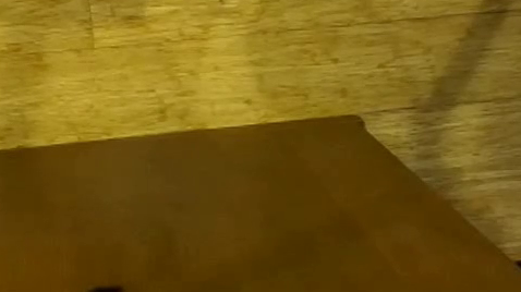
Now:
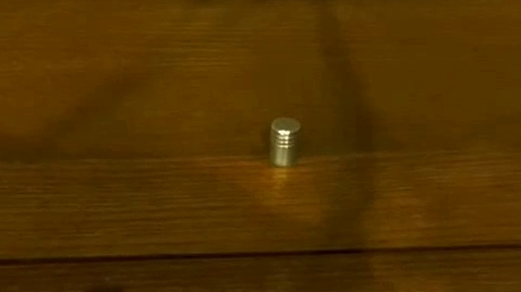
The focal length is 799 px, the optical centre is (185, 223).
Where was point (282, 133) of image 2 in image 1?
out of view
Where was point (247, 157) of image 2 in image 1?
out of view
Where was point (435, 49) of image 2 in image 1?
out of view
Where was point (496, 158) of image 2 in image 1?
out of view
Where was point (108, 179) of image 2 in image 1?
out of view
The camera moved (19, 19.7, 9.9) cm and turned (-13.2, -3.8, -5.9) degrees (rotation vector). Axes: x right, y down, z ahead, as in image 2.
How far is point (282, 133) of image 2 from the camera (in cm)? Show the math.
Match in image 1: out of view, so can't triangulate
Estimated depth ~ 32.2 cm
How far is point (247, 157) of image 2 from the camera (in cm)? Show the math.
Match in image 1: out of view, so can't triangulate
Estimated depth ~ 33.4 cm
